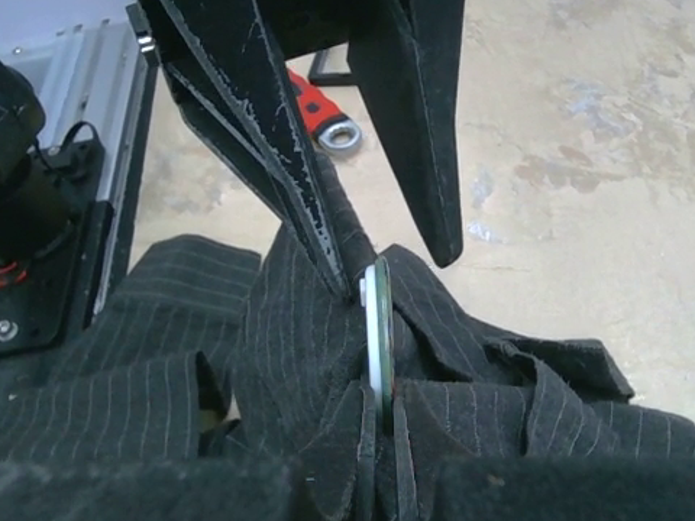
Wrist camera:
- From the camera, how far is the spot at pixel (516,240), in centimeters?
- 40.9 cm
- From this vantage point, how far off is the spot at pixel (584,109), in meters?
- 0.469 m
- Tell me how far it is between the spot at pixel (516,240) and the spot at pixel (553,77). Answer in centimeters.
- 17.3 cm
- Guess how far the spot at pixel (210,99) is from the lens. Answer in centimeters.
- 16.8 cm
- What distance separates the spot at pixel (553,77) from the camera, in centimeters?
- 49.8 cm
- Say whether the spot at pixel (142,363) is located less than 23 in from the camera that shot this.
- Yes
